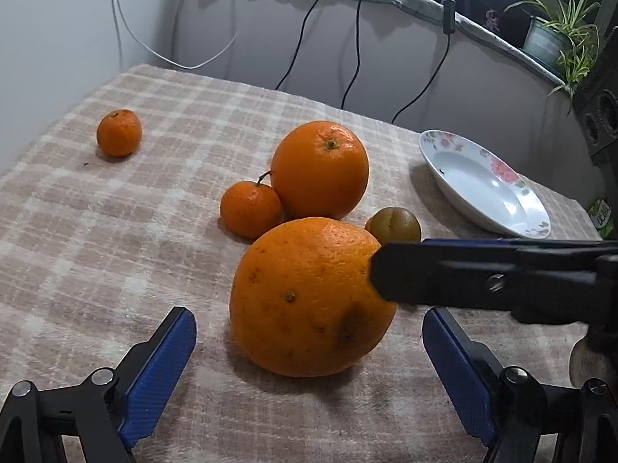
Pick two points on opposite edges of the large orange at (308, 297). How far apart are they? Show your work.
Physical size ≈ 6.5 cm
Edge pixels: (288, 221), (328, 374)
Size in pixels = √((328 - 288)² + (374 - 221)²) = 158 px
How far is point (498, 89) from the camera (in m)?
0.53
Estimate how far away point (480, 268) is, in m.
0.07
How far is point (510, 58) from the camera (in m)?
0.48
